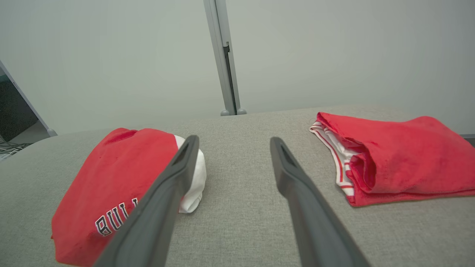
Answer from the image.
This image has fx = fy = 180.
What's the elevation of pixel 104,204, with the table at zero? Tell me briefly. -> It's 6.1 cm up.
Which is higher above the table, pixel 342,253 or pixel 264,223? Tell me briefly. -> Pixel 342,253 is higher.
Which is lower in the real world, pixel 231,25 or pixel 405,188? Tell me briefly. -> It's pixel 405,188.
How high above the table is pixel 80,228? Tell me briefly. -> It's 5.2 cm up.
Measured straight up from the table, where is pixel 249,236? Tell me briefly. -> It's 0.0 cm up.
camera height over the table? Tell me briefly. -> It's 20.4 cm up.
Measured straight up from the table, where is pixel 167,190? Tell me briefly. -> It's 14.9 cm up.
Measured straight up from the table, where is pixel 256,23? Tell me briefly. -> Its height is 15.5 cm.
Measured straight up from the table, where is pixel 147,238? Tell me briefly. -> Its height is 15.0 cm.
